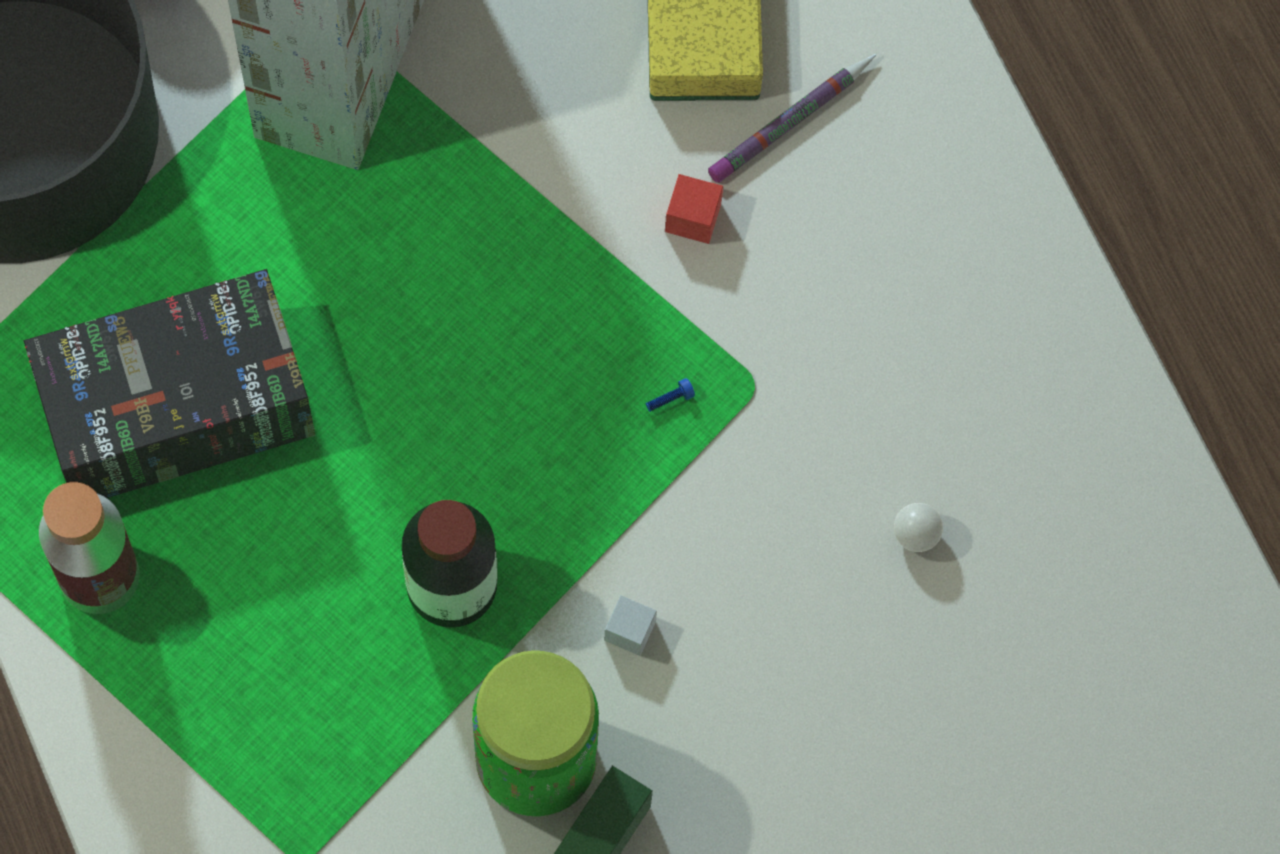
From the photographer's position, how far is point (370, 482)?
1.964 meters

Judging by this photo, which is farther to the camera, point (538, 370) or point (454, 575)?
point (538, 370)

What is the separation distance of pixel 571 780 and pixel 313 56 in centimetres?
40.8

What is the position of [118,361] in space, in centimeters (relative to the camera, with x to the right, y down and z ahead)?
(-28.1, -3.5, 191.7)

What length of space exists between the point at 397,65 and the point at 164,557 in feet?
1.047

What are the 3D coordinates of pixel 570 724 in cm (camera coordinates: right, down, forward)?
(-3.5, 15.1, 180.7)

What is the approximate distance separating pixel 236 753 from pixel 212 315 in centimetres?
23.7

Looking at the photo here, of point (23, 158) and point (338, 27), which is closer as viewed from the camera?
point (338, 27)

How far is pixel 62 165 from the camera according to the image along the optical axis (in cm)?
201.7

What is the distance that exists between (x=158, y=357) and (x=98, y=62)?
0.709 feet

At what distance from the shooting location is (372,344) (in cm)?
199.1

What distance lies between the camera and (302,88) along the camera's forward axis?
1.940 metres

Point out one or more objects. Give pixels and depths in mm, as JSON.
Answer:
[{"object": "ball", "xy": [918, 527], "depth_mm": 1937}, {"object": "bolt", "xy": [672, 395], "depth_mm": 1977}]

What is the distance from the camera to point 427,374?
198.5 cm

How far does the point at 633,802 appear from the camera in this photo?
6.131 ft

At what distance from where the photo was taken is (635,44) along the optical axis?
2.057 m

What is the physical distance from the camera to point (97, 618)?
193.4cm
